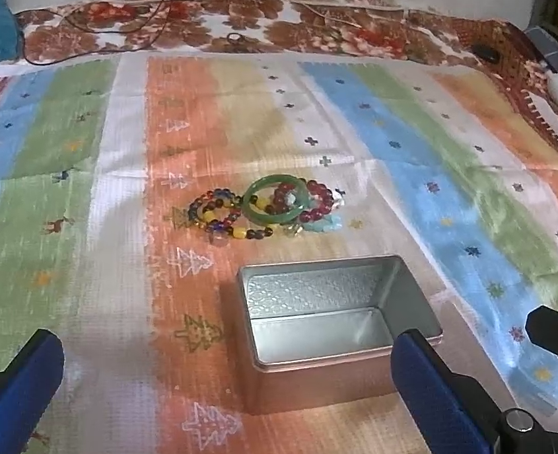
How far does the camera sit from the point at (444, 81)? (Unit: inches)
34.7 in
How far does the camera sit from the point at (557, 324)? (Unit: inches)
5.6 in
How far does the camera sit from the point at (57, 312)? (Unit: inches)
12.2 in
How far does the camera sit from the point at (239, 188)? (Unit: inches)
18.9 in
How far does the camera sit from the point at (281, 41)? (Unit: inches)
35.2 in
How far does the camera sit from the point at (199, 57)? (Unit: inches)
30.5 in
